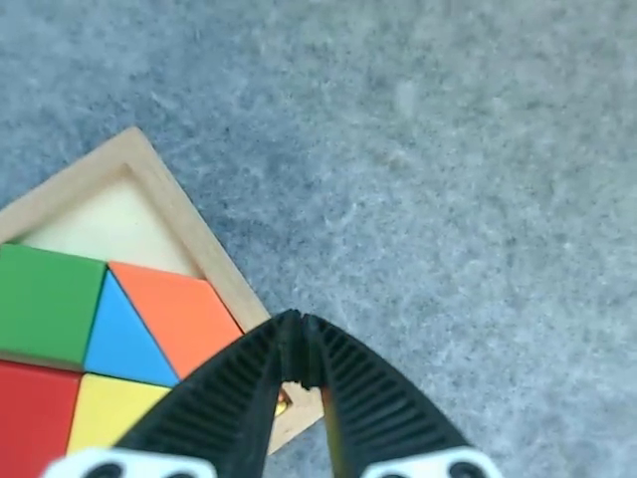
[INFO] lens-to-spot at [531, 121] distance (millimeters): 176
[INFO] the spot at [219, 102] depth (millimeters): 169
[INFO] d(the spot at [461, 185], the spot at [384, 226]) (millimeters): 34
[INFO] sensor-to-spot at [461, 185] distance (millimeters): 172
[INFO] 3D distance between the spot at [531, 121] and the spot at [219, 102] (millimeters): 121
[INFO] the spot at [447, 395] z-depth (millimeters): 164
[INFO] Distance (the spot at [599, 234], the spot at [452, 255]) (millimeters): 58
[INFO] camera depth of the spot at [452, 255] (millimeters): 169
